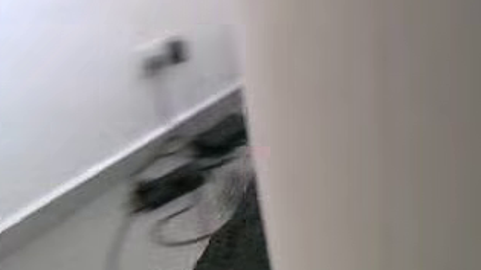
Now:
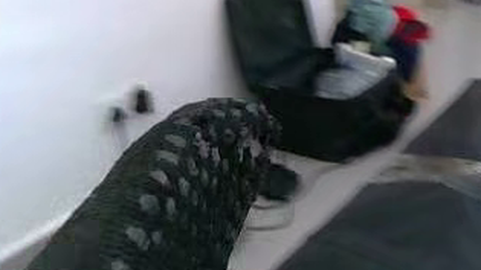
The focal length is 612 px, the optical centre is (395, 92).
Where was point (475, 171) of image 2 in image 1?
out of view
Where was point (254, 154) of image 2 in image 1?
on the gripper
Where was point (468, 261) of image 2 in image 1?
out of view
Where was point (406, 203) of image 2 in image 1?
out of view
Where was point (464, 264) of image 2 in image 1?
out of view
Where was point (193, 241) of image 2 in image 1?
on the gripper
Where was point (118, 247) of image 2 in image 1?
on the gripper
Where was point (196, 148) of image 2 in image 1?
on the gripper
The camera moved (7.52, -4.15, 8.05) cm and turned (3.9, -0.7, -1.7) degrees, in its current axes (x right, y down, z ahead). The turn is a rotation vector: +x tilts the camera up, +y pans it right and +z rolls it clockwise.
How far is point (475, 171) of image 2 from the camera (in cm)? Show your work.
Match in image 1: out of view, so can't triangulate
Estimated depth ~ 51.9 cm
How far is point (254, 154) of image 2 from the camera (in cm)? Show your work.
Match in image 1: it moves with the camera, so can't triangulate
Estimated depth ~ 9.7 cm
